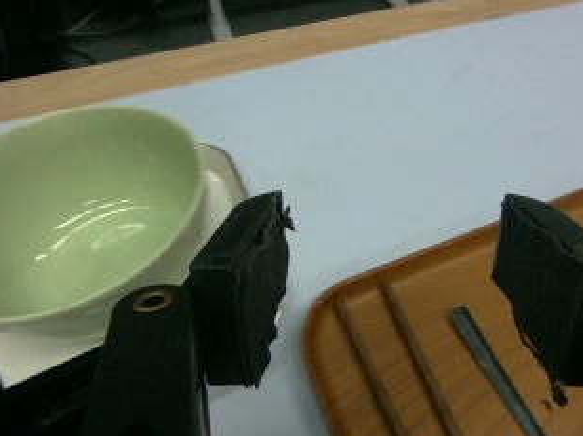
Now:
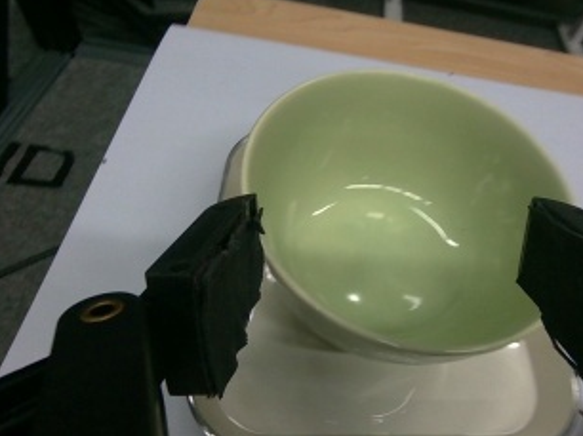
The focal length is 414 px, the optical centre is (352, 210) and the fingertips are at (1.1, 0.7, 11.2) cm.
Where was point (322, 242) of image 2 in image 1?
[65, 273]
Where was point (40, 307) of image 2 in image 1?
out of view
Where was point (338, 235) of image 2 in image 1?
[78, 261]
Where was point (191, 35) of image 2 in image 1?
out of view
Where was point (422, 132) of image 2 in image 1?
[116, 147]
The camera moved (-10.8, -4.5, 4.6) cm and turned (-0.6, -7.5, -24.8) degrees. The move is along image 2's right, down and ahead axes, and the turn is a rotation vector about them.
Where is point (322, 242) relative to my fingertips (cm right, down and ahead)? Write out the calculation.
Same point in image 1: (65, 273)
Lens distortion: small
With the camera's turn undone = (65, 273) rotated by (0.6, 7.5, 24.8) degrees = (139, 159)
Parallax in x = 139 - 322 = -183 px
Pixels from centre = 139 - 352 = -213 px
Depth = (focal length × move right - pixels from centre × move ahead) / parallax = (414 × (-10.8) - (-213) × 4.6) / (-183) = (-4471.2 - (-979.8)) / (-183) = -3491.4 / (-183) = 19.1 cm
Right of the camera = (x - centre x) × depth / focal length = (322 - 352) × 19.1 / 414 = -1.4 cm
Down from the camera = (y - centre y) × depth / focal length = (242 - 210) × 19.1 / 414 = 1.5 cm
Offset = (right, down, depth) - fingertips = (-1.4, 1.5, 19.1) - (1.1, 0.7, 11.2) = (-2.5, 0.8, 7.9) cm
Is that point where the fingertips would close? no
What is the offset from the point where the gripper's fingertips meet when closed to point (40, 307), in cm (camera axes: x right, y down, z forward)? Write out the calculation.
Same point in image 1: out of view, so can't triangulate
Depth by eye ≈ 15.8 cm
Right of the camera = (x - centre x) × depth / focal length = (40 - 352) × 15.8 / 414 = -11.9 cm
Down from the camera = (y - centre y) × depth / focal length = (307 - 210) × 15.8 / 414 = 3.7 cm
Offset = (right, down, depth) - fingertips = (-11.9, 3.7, 15.8) - (1.1, 0.7, 11.2) = (-13.0, 3.0, 4.6) cm
Is that point where the fingertips would close? no
